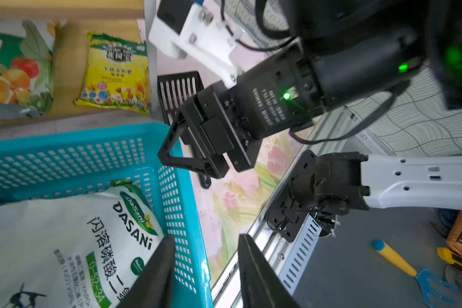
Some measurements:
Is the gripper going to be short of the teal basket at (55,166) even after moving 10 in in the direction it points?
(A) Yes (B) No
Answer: B
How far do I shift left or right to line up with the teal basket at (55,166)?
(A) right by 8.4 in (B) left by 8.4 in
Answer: B
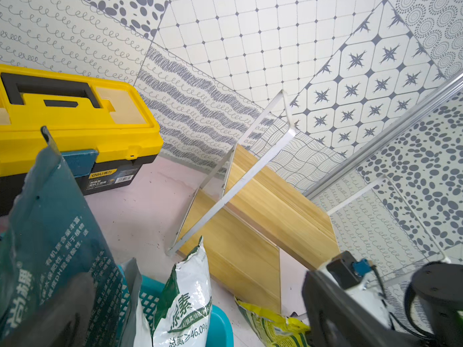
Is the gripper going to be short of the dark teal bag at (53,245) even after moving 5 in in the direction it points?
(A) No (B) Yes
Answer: A
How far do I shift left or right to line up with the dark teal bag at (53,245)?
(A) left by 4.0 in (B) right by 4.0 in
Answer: A
